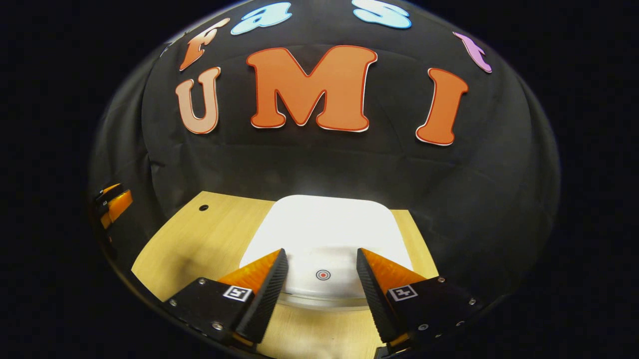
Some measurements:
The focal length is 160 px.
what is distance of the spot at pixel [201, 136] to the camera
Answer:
About 49.7 cm.
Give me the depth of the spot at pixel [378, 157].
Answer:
That's 48.2 cm.
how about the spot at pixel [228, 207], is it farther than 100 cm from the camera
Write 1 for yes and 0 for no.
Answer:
0
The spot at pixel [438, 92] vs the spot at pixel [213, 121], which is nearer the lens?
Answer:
The spot at pixel [438, 92] is nearer.
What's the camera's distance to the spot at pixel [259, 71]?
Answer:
31.9 cm from the camera.
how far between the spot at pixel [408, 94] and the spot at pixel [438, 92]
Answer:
Estimated: 10.6 cm.
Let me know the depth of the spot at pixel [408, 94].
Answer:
Maybe 32.1 cm.
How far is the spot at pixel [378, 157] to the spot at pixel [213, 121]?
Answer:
About 59.8 cm.
